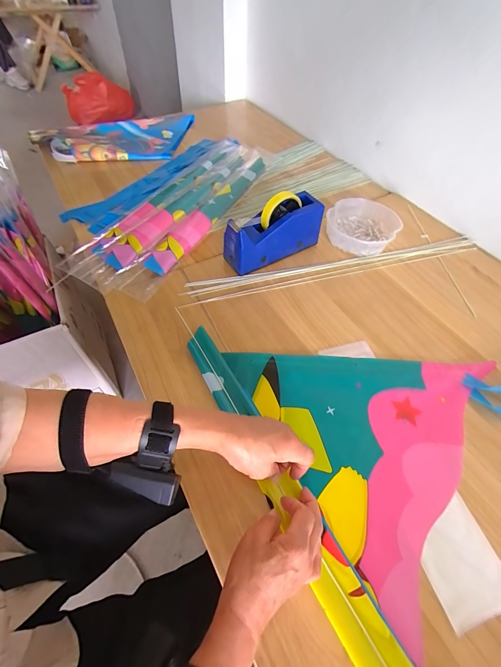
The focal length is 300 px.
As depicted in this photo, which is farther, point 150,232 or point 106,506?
point 150,232

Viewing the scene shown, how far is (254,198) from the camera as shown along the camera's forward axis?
2.560 feet

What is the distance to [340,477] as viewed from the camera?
394 millimetres

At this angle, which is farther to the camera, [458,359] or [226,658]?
[458,359]

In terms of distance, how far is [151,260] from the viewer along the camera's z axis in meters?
0.608

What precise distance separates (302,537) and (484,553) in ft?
0.780

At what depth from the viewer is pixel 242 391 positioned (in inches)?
18.04

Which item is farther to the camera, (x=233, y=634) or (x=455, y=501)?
(x=455, y=501)

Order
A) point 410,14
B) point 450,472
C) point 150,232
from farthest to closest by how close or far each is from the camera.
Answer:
point 410,14 > point 150,232 > point 450,472

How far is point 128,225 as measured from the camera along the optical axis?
0.682 meters

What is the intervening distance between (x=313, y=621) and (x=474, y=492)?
25.4 cm

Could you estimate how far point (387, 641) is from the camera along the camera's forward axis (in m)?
0.302

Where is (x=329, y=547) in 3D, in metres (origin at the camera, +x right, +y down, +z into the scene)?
(0.091, 0.245, 0.345)

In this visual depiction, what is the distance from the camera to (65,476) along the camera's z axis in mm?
392

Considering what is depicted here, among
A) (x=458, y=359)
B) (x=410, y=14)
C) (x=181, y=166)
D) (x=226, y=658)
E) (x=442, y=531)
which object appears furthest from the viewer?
(x=410, y=14)

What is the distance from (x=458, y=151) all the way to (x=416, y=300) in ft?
1.217

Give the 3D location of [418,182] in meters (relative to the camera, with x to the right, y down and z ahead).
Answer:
(0.416, -0.375, 0.748)

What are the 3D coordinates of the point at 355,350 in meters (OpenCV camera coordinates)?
(0.176, 0.029, 0.505)

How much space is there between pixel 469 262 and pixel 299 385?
505 millimetres

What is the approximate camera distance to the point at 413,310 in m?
0.571

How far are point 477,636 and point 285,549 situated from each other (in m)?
0.229

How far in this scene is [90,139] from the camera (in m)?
0.905

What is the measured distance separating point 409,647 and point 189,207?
804 millimetres
